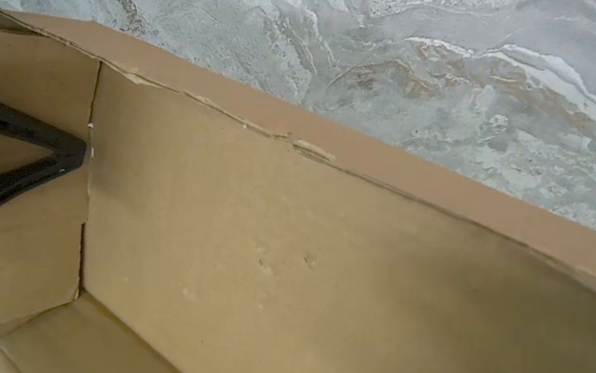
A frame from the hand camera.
Determine the additional camera distance of point <221, 38> over point <198, 277>.
(A) 0.207 meters
(B) 0.096 meters
(C) 0.446 meters
(D) 0.959 meters
B
Find the depth of point <589, 183>.
(A) 0.390 meters
(B) 0.209 meters
(C) 0.113 meters
(D) 0.060 meters
B
Give me the range from the camera to point <469, 292>.
(A) 0.071 meters
(B) 0.322 meters
(C) 0.686 meters
(D) 0.151 meters
D
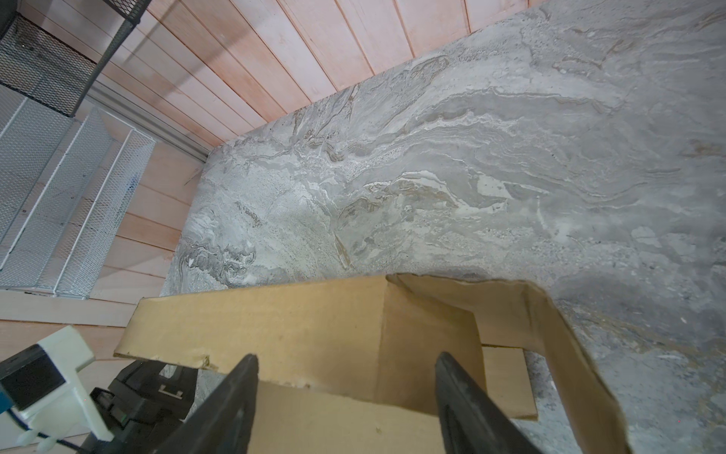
Find the depth of point <102, 78>.
(A) 0.129 meters
(B) 0.268 meters
(C) 0.062 meters
(D) 0.556 meters
D
Give me the range from the camera to point <500, 185>.
(A) 0.253 meters
(B) 0.486 meters
(C) 0.934 meters
A
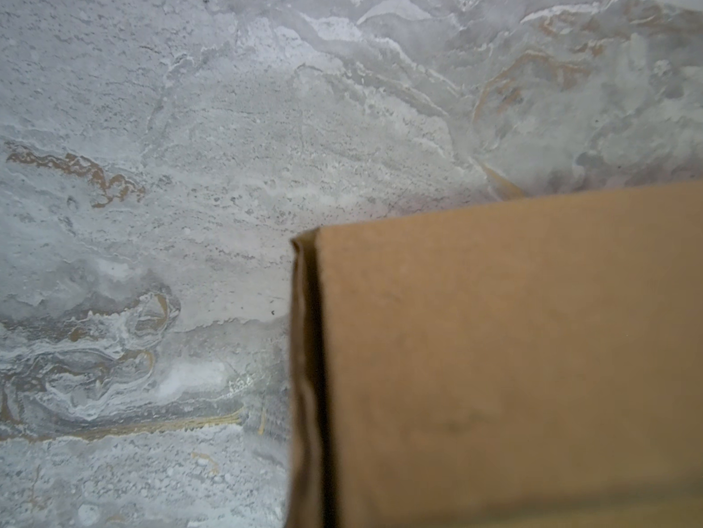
Find the depth of point <3, 318>.
(A) 0.347 meters
(B) 0.546 meters
(C) 0.220 meters
(D) 0.140 meters
D
Give me the range from the camera to point <288, 499>.
(A) 0.042 meters
(B) 0.145 meters
(C) 0.078 meters
B
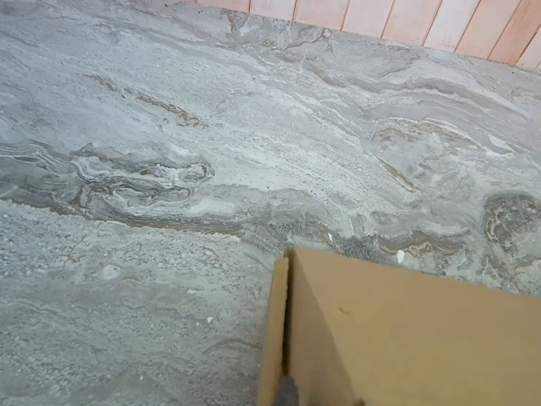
Find the depth of point <234, 255>.
(A) 0.442 meters
(B) 1.295 meters
(C) 0.756 meters
(D) 0.258 meters
D
Give me the range from the camera to point <69, 341>.
(A) 0.456 meters
(B) 2.120 meters
(C) 0.212 meters
(D) 0.984 meters
C
